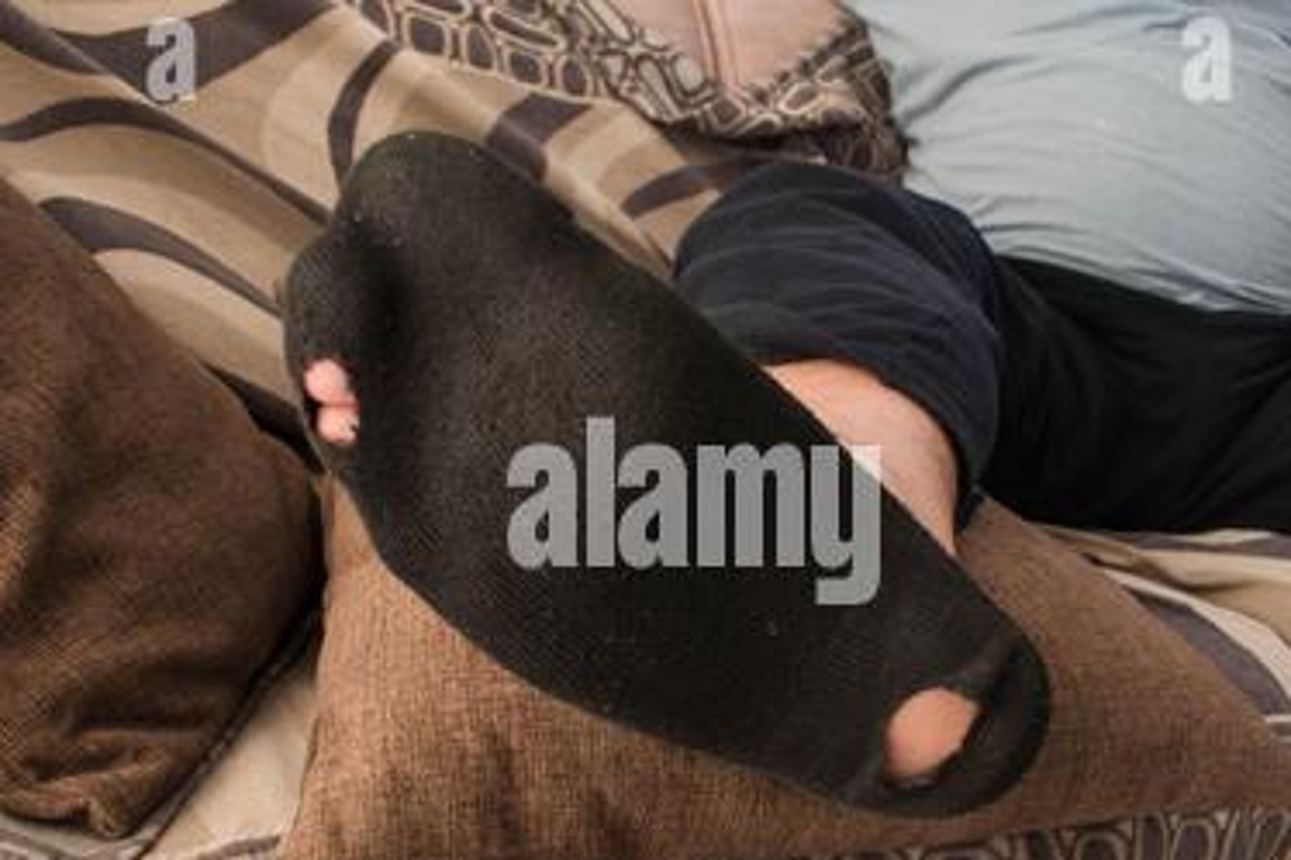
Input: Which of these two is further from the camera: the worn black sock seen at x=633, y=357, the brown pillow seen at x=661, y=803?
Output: The brown pillow.
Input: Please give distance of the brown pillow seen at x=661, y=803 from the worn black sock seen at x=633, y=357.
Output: ~19.2 cm.
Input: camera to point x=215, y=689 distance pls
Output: ~88.5 cm.
